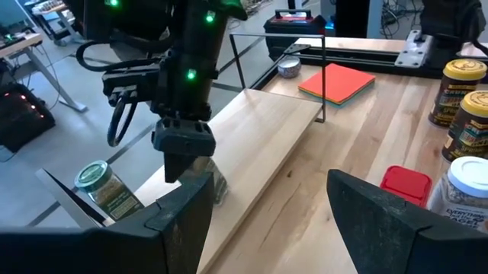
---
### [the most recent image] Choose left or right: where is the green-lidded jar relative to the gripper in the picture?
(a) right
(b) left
b

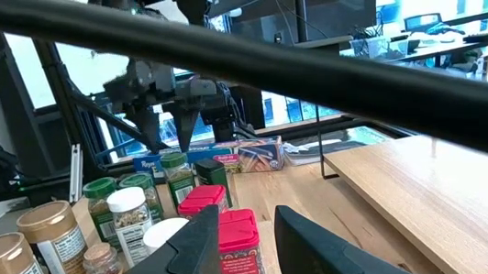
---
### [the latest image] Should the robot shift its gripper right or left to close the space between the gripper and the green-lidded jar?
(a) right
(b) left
b

